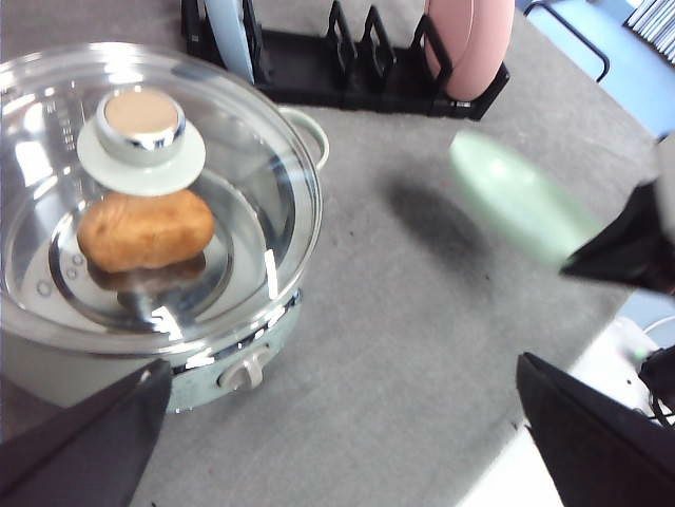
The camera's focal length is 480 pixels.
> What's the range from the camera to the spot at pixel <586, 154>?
Roughly 0.76m.
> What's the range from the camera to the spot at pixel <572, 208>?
Roughly 0.51m.
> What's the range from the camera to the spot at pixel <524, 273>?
Roughly 0.58m.
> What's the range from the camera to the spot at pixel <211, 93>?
Roughly 0.39m.
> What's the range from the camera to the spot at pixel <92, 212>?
Roughly 0.35m.
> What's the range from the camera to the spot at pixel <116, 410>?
Roughly 0.08m.
